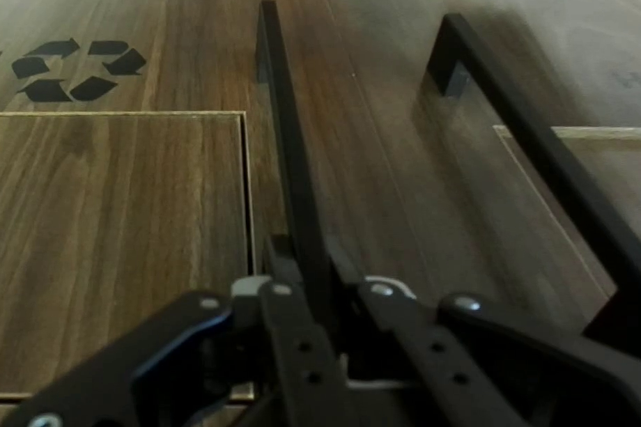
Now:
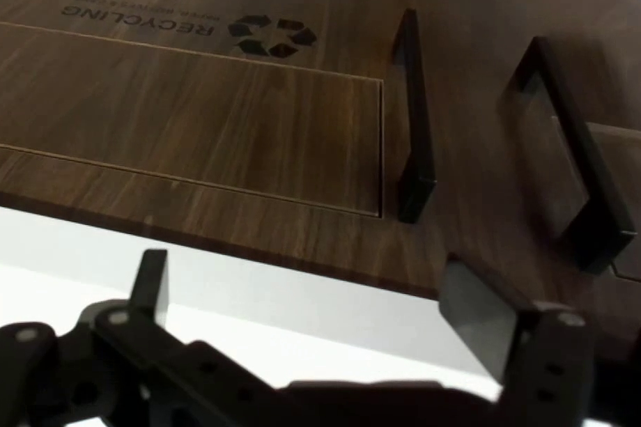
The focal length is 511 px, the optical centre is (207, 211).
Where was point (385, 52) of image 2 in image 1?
[246, 67]
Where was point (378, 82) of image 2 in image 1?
[238, 116]
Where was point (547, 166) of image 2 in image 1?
[511, 213]
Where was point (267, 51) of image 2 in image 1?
[69, 93]
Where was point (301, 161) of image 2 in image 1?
[108, 296]
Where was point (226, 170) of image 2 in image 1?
out of view
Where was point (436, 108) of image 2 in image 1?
[328, 143]
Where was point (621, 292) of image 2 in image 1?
out of view
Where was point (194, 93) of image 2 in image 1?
out of view
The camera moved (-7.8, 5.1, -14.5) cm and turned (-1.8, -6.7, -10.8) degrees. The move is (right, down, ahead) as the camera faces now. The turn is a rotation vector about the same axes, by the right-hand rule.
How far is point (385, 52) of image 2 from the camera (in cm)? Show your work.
Match in image 1: (246, 67)
Lens distortion: small
Without the rotation = (246, 67) rotated by (1.8, 6.7, 10.8) degrees = (336, 63)
Shift in x = 336 - 385 = -49 px
Pixels from centre = 336 - 207 = 129 px
Depth = (focal length × move right - pixels from centre × move ahead) / shift = (511 × (-7.8) - 129 × (-14.5)) / (-49) = (-3985.8 - (-1870.5)) / (-49) = -2115.3 / (-49) = 43.2 cm
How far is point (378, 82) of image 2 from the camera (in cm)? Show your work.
Match in image 1: (238, 116)
Lens distortion: small
Without the rotation = (238, 116) rotated by (1.8, 6.7, 10.8) degrees = (318, 111)
Shift in x = 318 - 378 = -60 px
Pixels from centre = 318 - 207 = 111 px
Depth = (focal length × move right - pixels from centre × move ahead) / shift = (511 × (-7.8) - 111 × (-14.5)) / (-60) = (-3985.8 - (-1609.5)) / (-60) = -2376.3 / (-60) = 39.6 cm
